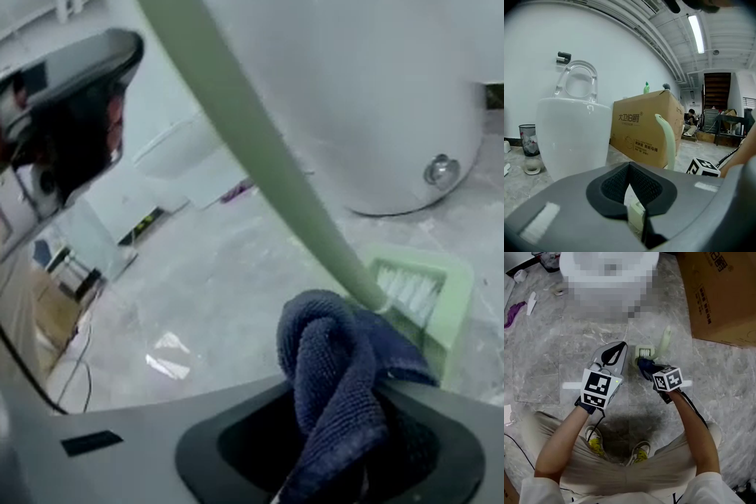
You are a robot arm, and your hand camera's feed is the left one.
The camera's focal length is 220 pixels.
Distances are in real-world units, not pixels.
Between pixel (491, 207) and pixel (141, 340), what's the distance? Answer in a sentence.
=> Taking depth into account, pixel (491, 207) and pixel (141, 340) are 75.3 cm apart.
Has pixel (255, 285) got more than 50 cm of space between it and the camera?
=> No.
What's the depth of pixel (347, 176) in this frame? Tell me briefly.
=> The image puts pixel (347, 176) at a depth of 31.9 cm.
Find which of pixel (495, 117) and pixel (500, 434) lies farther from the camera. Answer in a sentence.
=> Of pixel (495, 117) and pixel (500, 434), the one farther from the camera is pixel (495, 117).
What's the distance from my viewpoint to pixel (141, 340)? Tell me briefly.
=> The camera is separated from pixel (141, 340) by 53.5 cm.
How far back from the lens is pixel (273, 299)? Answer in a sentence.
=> From where the picture was taken, pixel (273, 299) is about 34.7 cm away.
